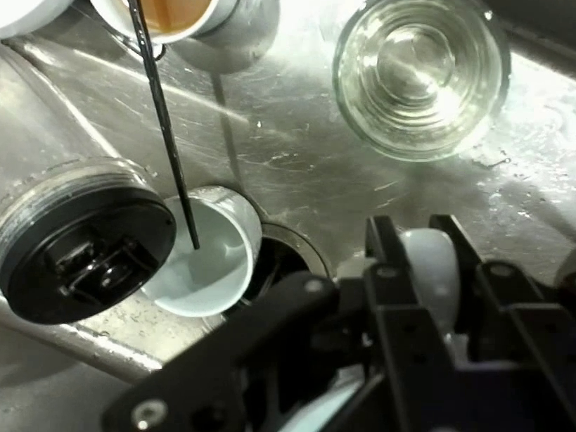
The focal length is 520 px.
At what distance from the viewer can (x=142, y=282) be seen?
0.33 meters

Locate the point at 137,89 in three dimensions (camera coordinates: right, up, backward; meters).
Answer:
(-0.116, 0.098, -0.408)

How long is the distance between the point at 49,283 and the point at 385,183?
236 mm

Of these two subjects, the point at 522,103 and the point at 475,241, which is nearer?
the point at 522,103

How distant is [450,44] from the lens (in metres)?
0.31

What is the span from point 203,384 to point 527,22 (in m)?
0.34

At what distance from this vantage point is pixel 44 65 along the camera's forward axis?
417mm

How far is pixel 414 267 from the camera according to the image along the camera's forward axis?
0.455 ft

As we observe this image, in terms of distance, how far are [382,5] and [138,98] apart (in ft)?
0.74

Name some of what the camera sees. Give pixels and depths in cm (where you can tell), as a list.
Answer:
- pale handle [432, 267]: 13.8 cm
- drinking glass [422, 70]

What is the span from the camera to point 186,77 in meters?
0.40

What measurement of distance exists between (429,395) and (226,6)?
0.33 metres

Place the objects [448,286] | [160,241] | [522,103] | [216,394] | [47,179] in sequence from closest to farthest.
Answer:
1. [216,394]
2. [448,286]
3. [47,179]
4. [160,241]
5. [522,103]

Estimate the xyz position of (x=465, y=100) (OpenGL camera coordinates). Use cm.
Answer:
(10.5, 6.8, -29.5)

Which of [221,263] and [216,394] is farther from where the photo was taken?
[221,263]

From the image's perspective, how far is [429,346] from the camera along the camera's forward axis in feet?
0.28

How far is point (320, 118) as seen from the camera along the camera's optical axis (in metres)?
0.39

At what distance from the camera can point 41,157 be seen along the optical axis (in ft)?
0.96
